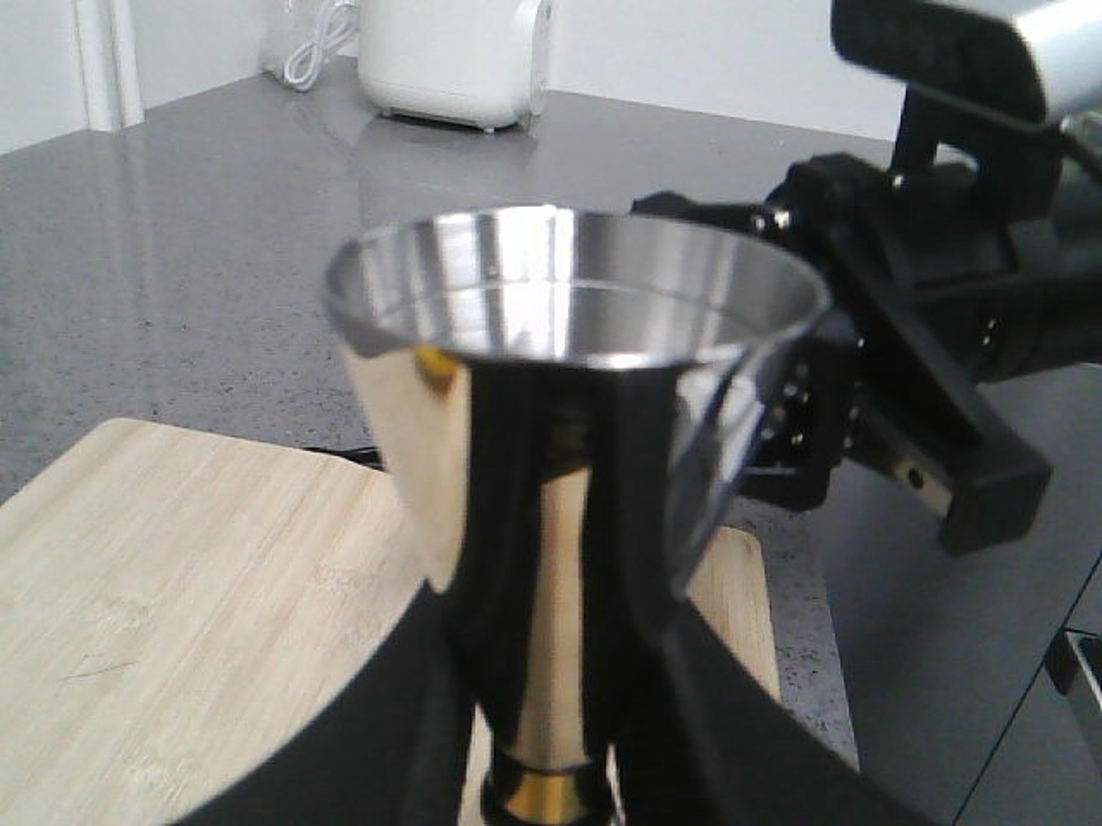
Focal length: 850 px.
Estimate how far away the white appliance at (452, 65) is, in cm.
95.9
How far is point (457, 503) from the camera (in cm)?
7.7
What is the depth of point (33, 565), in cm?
28.2
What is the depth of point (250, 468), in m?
0.342
